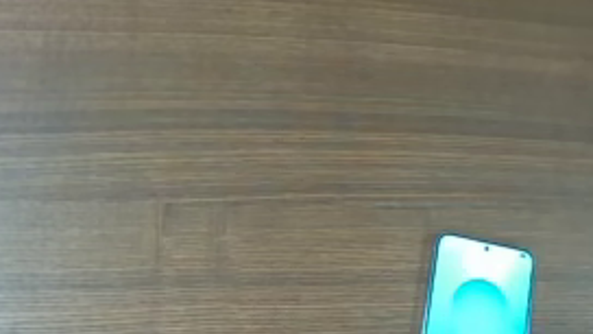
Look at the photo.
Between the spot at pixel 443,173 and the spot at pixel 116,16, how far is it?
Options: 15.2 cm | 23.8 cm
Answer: 23.8 cm
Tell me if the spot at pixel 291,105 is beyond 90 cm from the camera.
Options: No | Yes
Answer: No
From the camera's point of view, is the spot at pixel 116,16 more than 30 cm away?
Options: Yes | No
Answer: Yes
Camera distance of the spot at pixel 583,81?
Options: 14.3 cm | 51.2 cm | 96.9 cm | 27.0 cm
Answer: 51.2 cm
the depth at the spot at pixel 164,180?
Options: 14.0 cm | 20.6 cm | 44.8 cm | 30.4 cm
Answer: 44.8 cm
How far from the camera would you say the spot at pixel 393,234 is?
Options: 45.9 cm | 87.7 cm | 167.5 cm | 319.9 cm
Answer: 45.9 cm
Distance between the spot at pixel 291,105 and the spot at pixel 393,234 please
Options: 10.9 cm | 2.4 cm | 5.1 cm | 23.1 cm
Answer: 10.9 cm
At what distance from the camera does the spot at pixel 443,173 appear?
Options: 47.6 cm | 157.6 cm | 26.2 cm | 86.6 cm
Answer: 47.6 cm
